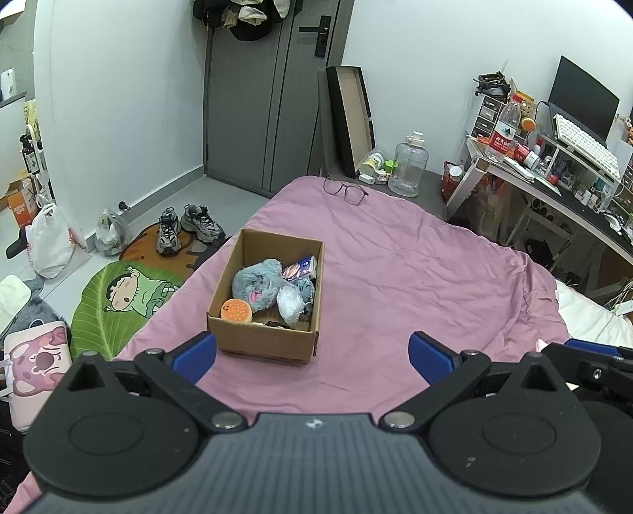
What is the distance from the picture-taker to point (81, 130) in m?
0.873

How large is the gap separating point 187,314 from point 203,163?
1547mm

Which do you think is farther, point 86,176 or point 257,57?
point 257,57

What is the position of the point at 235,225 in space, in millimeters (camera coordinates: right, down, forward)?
(-395, -192, 1463)

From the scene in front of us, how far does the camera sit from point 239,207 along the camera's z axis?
5.195ft

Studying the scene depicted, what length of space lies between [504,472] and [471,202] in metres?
1.324

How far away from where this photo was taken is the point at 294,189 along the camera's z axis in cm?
83.4

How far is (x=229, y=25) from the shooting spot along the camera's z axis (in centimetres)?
99.9

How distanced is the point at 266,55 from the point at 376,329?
138.8 cm

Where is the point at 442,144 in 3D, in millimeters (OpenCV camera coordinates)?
(573, -529, 1152)

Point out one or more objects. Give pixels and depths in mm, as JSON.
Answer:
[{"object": "grey plush", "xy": [257, 285], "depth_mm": 487}, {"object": "cardboard box", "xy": [267, 344], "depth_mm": 411}]

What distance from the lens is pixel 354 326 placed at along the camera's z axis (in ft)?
1.697

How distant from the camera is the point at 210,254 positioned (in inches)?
46.17

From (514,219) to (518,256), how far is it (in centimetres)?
39.4

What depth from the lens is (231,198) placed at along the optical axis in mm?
1638

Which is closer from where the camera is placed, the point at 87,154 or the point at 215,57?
the point at 87,154

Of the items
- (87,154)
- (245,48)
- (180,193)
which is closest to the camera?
(87,154)

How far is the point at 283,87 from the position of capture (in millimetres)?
1277
